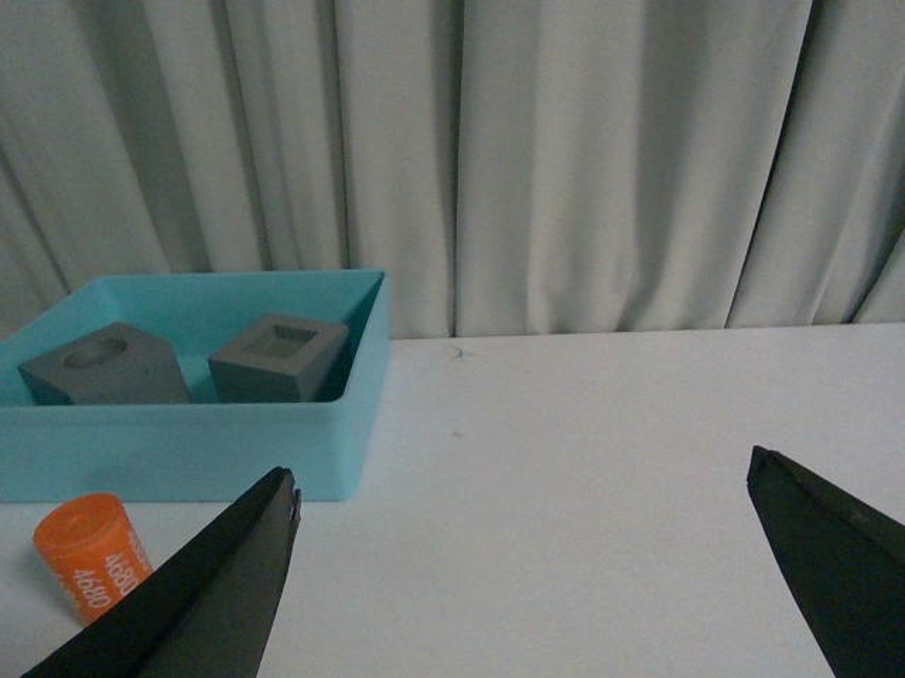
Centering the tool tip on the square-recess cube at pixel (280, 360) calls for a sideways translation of 16 centimeters to the left.
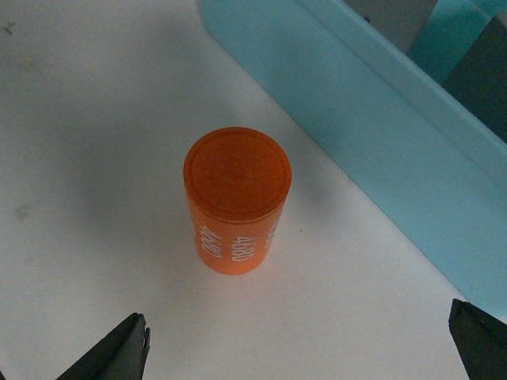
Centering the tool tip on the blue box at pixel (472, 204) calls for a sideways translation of 10 centimeters to the right.
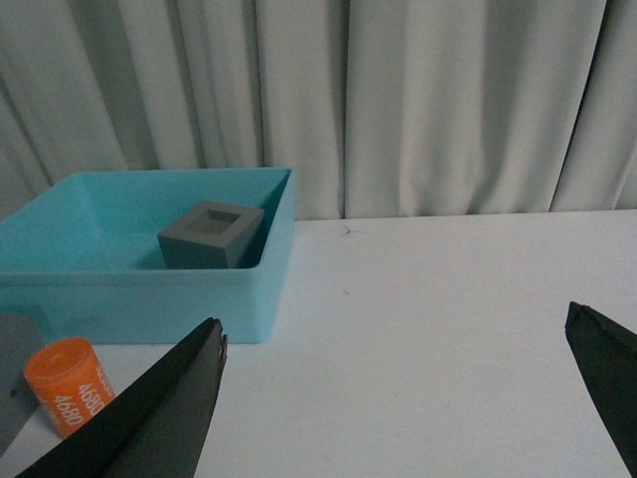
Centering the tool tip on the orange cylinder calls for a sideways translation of 22 centimeters to the left.
